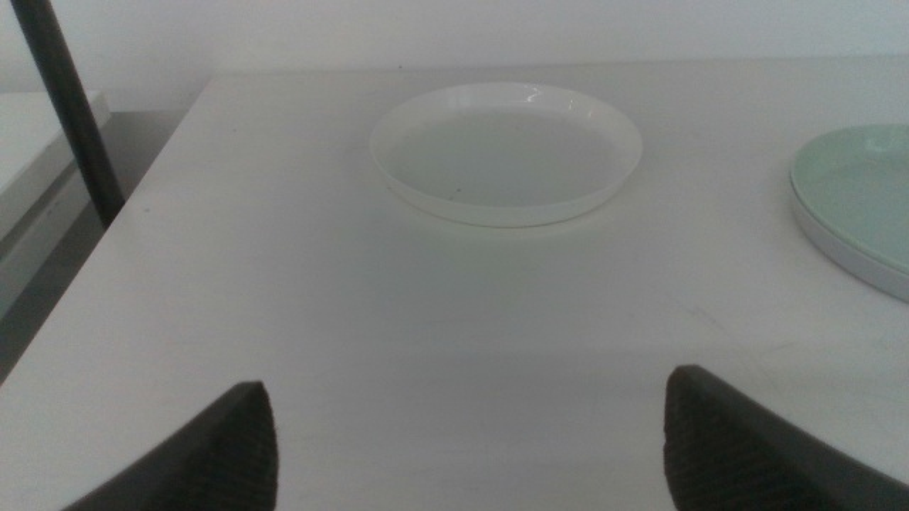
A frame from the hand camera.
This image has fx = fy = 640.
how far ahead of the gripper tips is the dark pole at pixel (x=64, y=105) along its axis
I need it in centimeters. 28.4 centimeters.
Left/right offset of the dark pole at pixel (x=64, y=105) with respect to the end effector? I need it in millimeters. 231 millimeters left.
